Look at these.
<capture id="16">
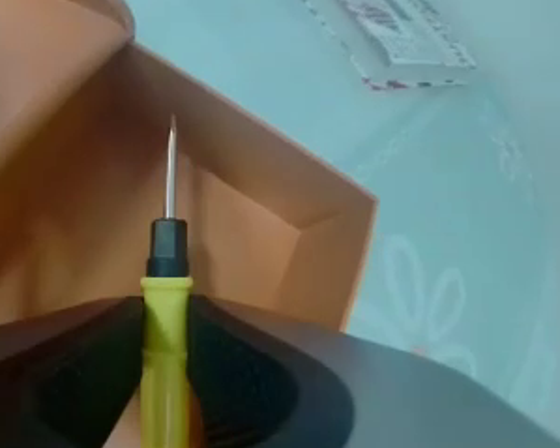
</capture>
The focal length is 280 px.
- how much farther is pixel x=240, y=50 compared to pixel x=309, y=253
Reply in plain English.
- It's 0.046 metres farther away.
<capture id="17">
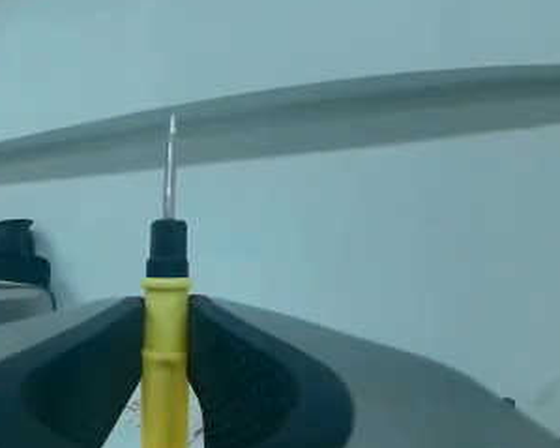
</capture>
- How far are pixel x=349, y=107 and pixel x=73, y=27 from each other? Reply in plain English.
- They're about 1.039 metres apart.
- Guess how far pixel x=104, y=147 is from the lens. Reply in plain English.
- Depth: 0.849 metres.
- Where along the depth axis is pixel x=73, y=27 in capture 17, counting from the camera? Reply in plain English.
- It's roughly 0.690 metres from the lens.
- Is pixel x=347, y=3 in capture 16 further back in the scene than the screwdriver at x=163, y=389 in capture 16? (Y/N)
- Y.
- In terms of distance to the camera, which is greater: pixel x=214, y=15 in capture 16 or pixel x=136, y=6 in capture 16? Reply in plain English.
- Pixel x=214, y=15 in capture 16 is the farther one.
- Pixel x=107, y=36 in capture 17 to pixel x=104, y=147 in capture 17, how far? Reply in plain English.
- It's about 0.408 metres.
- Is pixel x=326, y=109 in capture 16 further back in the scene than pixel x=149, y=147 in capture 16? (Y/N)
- Y.
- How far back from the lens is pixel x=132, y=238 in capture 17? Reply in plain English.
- About 0.858 metres.
